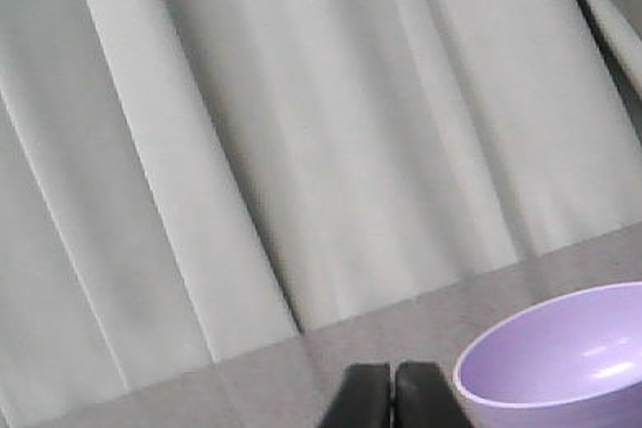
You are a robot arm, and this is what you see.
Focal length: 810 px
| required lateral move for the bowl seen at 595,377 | Right |
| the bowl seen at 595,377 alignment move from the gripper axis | Right: 0.115 m, down: 0.178 m |
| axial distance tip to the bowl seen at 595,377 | 0.293 m |
